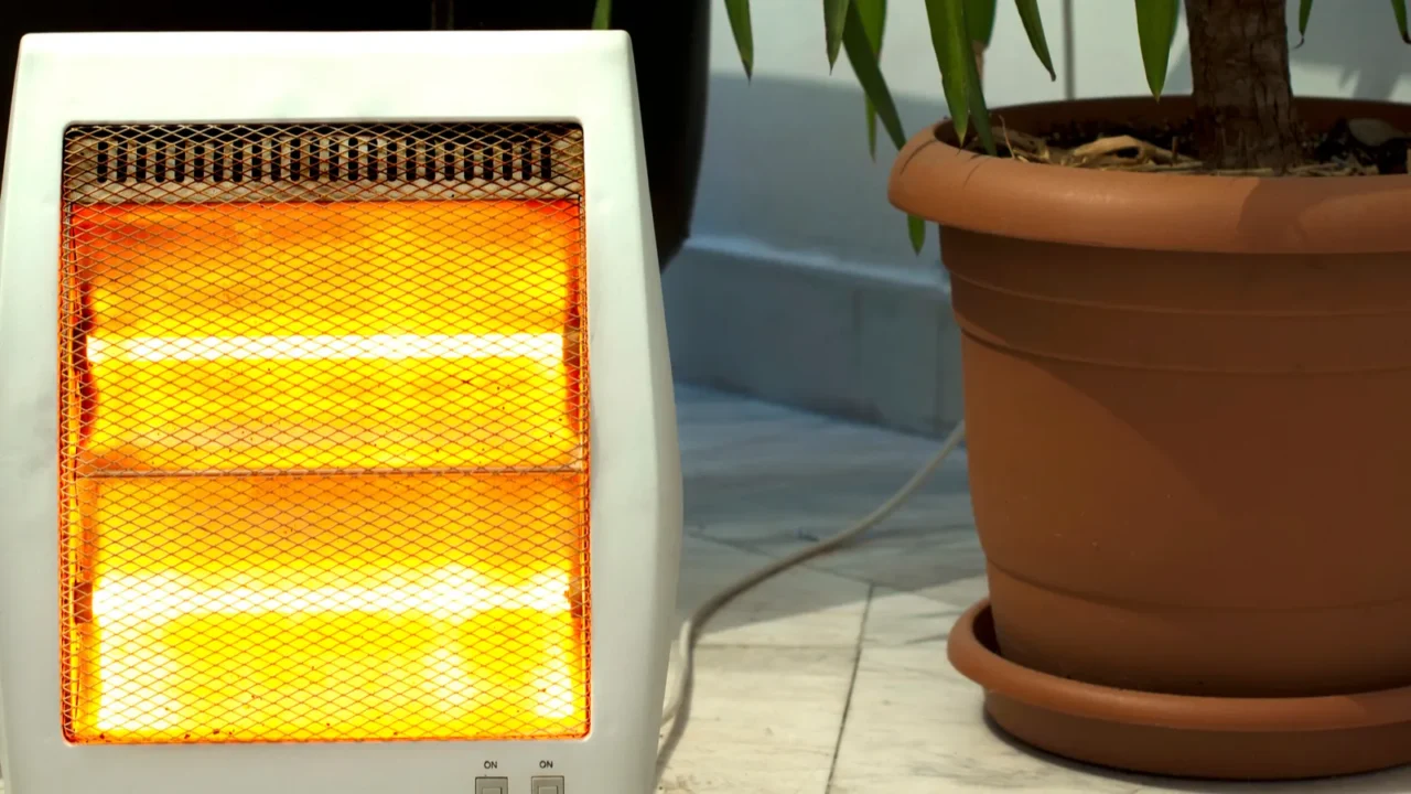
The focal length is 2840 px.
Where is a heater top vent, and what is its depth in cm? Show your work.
Pixel: (323, 161)
Opposite edges: (69, 165), (582, 161)
Size in pixels = √((582 - 69)² + (165 - 161)²) = 513 px
True size ≈ 19.9 cm
Distance from the camera = focal length × true size / size in pixels = 2840 × 19.9 / 513 = 110.2 cm
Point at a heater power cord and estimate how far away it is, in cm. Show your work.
Pixel: (758, 577)
Opposite edges: (656, 752), (963, 424)
Size in pixels = √((963 - 656)² + (752 - 424)²) = 449 px
True size ≈ 25.6 cm
Distance from the camera = focal length × true size / size in pixels = 2840 × 25.6 / 449 = 161.9 cm
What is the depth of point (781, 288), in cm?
225.9
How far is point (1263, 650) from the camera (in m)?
1.36
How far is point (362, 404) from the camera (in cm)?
111.1
